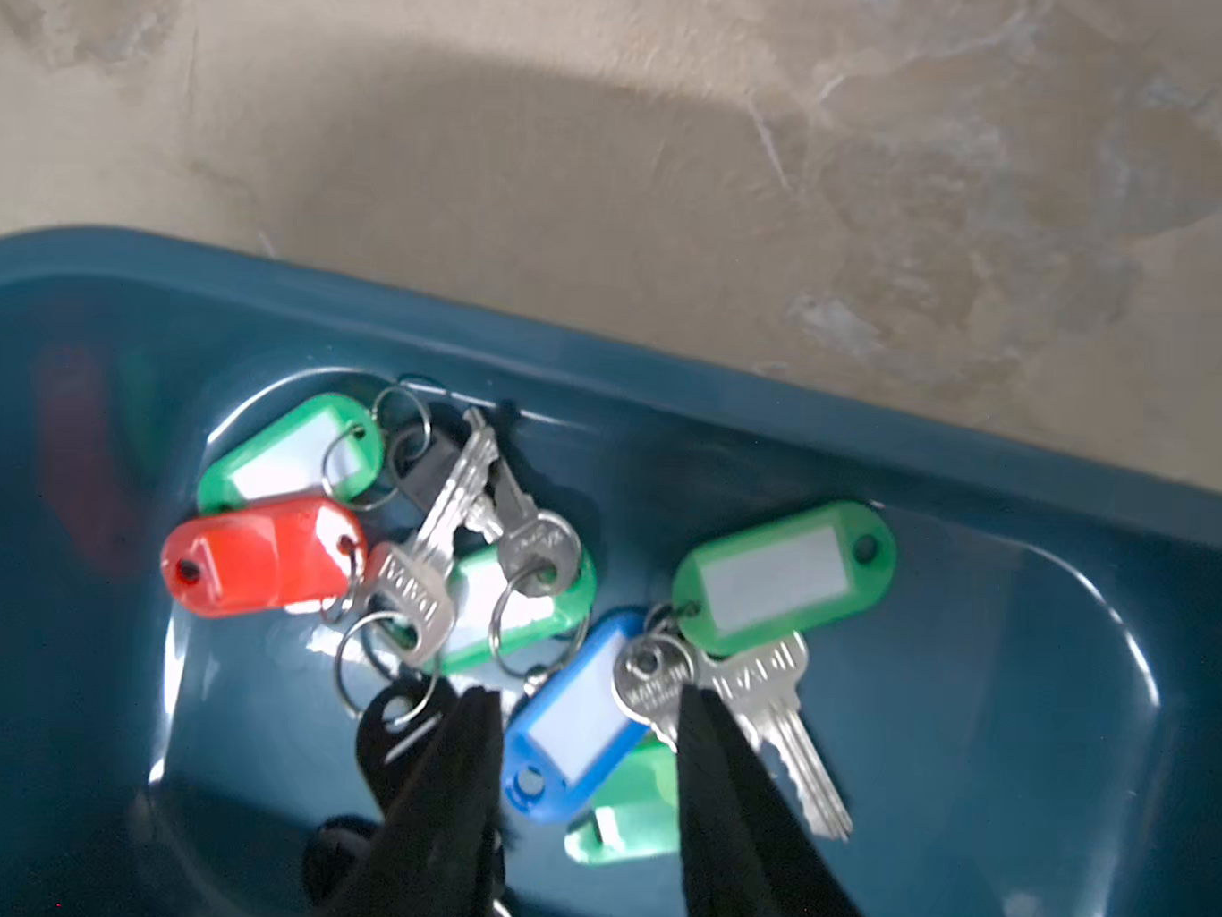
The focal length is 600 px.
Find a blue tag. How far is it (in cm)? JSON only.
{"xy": [569, 738], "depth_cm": 13.4}
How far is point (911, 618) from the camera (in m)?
0.13
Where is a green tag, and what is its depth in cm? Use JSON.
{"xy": [785, 575], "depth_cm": 12.6}
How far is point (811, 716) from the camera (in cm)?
13.6
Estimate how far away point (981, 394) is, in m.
0.13
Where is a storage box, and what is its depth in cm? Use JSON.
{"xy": [388, 302], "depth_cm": 7.1}
